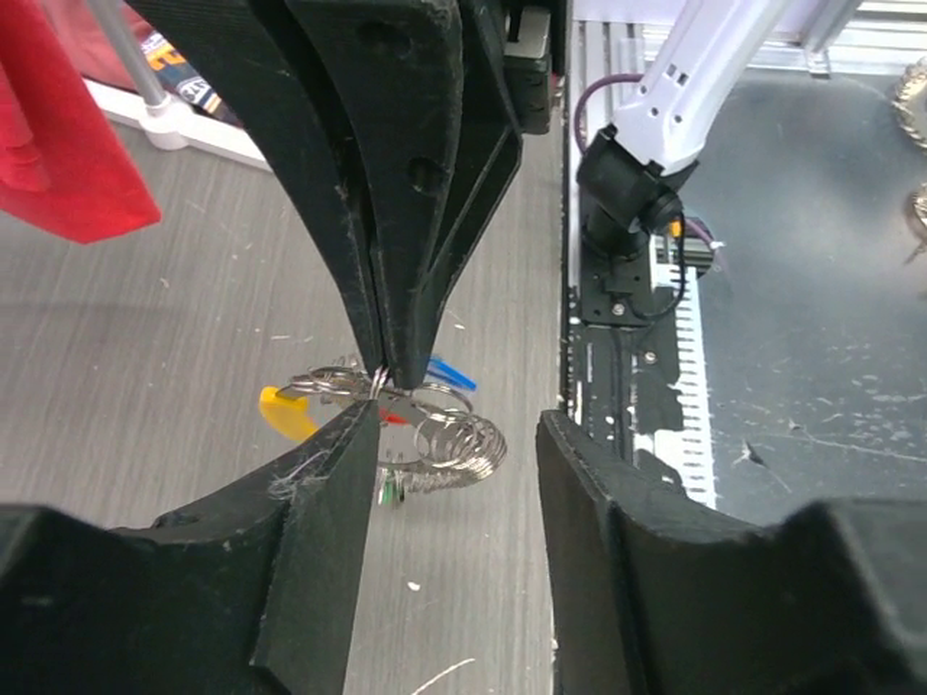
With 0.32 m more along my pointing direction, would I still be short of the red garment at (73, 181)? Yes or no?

No.

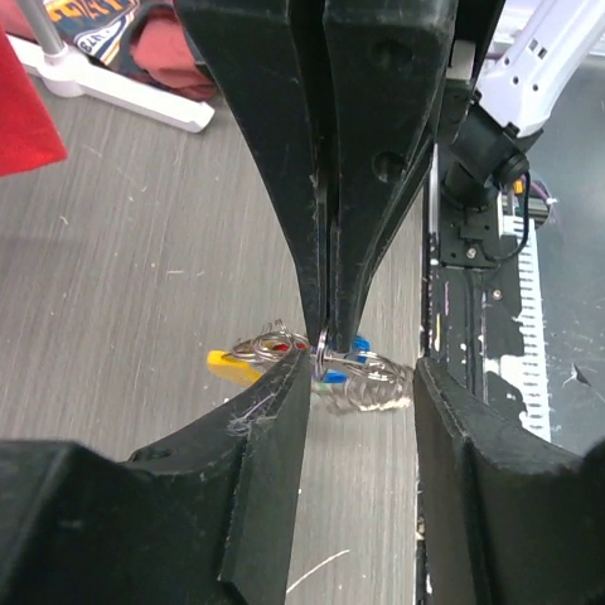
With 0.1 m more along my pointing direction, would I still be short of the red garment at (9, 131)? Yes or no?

Yes.

